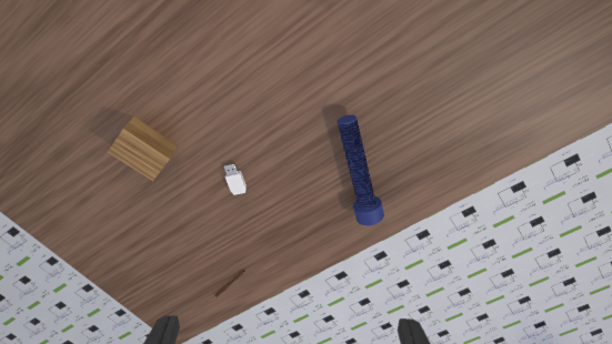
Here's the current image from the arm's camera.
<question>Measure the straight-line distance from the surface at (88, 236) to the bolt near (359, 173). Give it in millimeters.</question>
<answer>around 333 millimeters</answer>
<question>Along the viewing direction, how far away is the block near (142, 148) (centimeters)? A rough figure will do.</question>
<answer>around 40 centimeters</answer>
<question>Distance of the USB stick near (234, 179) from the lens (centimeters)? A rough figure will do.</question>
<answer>around 45 centimeters</answer>
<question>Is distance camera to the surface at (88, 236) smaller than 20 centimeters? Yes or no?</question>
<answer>no</answer>
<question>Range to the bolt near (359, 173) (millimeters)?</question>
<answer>around 426 millimeters</answer>
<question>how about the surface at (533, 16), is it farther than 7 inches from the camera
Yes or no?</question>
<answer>yes</answer>
